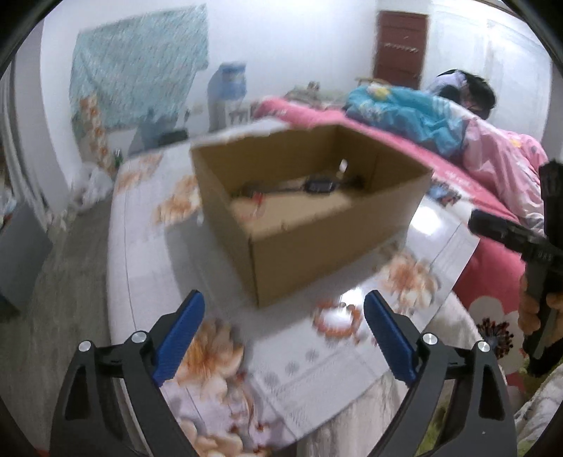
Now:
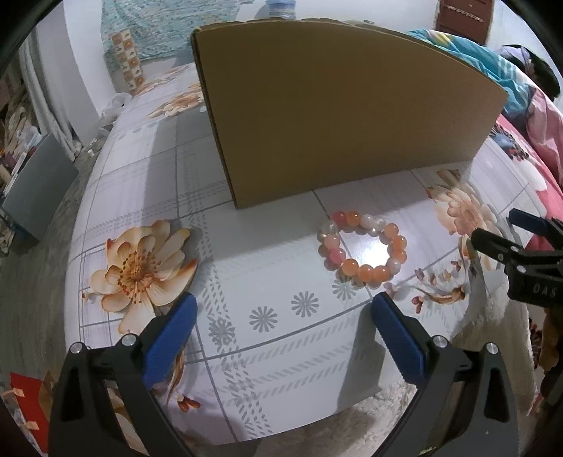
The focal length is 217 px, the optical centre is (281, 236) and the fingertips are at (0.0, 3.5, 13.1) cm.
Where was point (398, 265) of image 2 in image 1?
[358, 323]
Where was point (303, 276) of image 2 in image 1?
[307, 341]
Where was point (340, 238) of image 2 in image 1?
[323, 316]
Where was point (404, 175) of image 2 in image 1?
[356, 263]
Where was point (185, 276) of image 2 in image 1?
[238, 355]
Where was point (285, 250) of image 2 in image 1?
[294, 329]
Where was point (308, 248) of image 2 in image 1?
[306, 326]
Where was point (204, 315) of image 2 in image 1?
[258, 375]
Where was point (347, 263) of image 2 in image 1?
[329, 330]
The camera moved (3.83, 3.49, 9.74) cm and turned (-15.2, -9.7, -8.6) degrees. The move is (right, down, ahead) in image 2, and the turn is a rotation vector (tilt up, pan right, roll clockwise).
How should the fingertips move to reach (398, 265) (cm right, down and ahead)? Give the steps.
In image 1: (358, 323)
Lens distortion: too large to triangulate
Estimated depth ≈ 12.0 cm
Right of the camera ≈ 7.3 cm
Down from the camera ≈ 1.8 cm
From the fingertips = (right, down, depth) - fingertips = (7.3, 1.8, 12.0) - (0.0, 3.5, 13.1) = (7.3, -1.7, -1.1) cm
Between the fingers? no
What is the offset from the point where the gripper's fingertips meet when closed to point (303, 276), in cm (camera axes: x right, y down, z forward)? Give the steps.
In image 1: (307, 341)
Lens distortion: small
With the camera's turn undone = (307, 341) rotated by (15.2, 9.7, 8.6) degrees = (330, 284)
Shift in x = 330 - 303 = 27 px
Pixels from centre = 330 - 281 = 49 px
Depth = (focal length * move right - pixels from centre * move ahead) / shift = (217 * 3.83 - 49 * 9.74) / 27 = (831.11 - 477.26) / 27 = 353.85 / 27 = 13.1 cm
Right of the camera = (x - centre x) * depth / focal length = (303 - 281) * 13.1 / 217 = 1.3 cm
Down from the camera = (y - centre y) * depth / focal length = (276 - 236) * 13.1 / 217 = 2.4 cm
From the fingertips = (right, down, depth) - fingertips = (1.3, 2.4, 13.1) - (0.0, 3.5, 13.1) = (1.3, -1.1, 0.0) cm
Between the fingers? maybe
